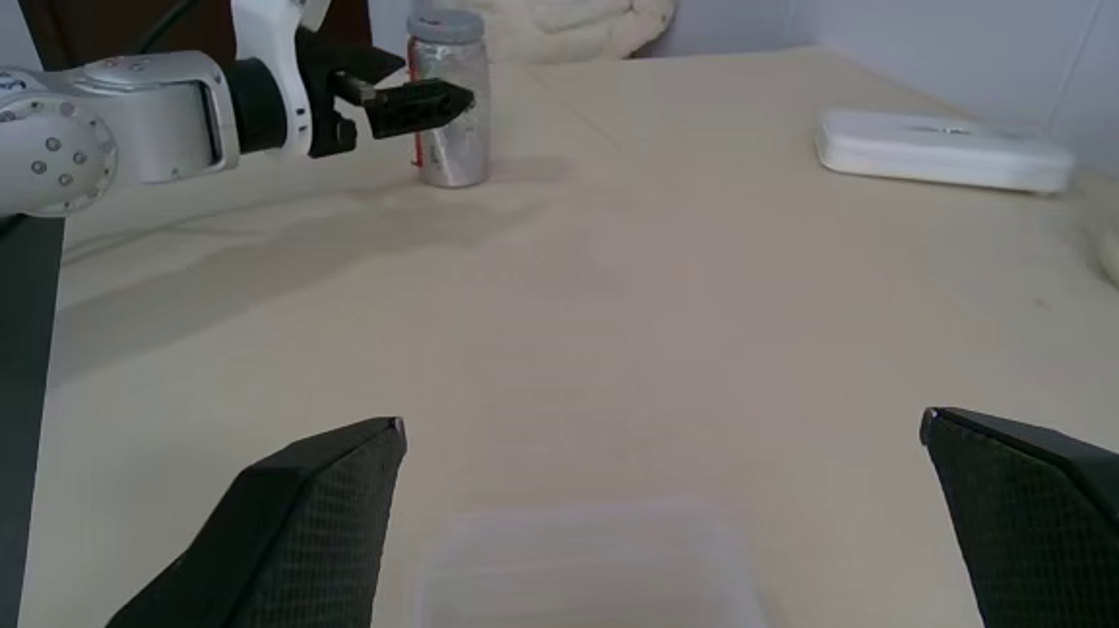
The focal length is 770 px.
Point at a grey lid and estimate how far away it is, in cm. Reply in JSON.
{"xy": [454, 28], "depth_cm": 48.2}
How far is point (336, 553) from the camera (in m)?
0.079
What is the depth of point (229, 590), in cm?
6.1
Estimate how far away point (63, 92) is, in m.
0.344
